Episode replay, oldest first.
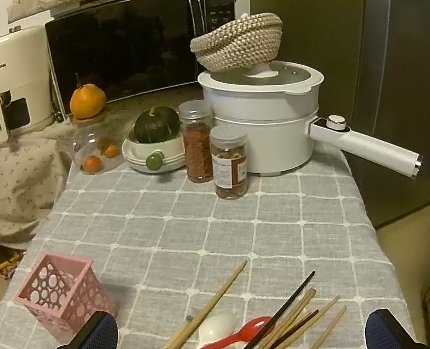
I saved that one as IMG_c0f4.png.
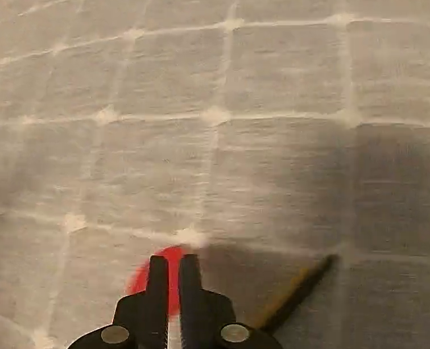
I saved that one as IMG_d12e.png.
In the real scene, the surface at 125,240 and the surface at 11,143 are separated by 12.9 cm, point to point.
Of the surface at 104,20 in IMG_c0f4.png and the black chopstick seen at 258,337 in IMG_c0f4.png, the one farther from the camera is the surface at 104,20 in IMG_c0f4.png.
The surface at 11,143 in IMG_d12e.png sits 22.6 cm from the camera.
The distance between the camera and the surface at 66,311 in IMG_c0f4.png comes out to 24.1 cm.
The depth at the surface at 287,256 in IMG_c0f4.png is 39.5 cm.
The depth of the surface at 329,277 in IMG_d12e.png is 14.2 cm.
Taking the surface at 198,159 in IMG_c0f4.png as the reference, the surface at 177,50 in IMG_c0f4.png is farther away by 13.0 cm.
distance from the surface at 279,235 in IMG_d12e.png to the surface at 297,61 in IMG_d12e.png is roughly 9.9 cm
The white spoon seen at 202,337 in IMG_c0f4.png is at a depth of 29.7 cm.
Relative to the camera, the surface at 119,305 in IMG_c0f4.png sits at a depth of 34.8 cm.
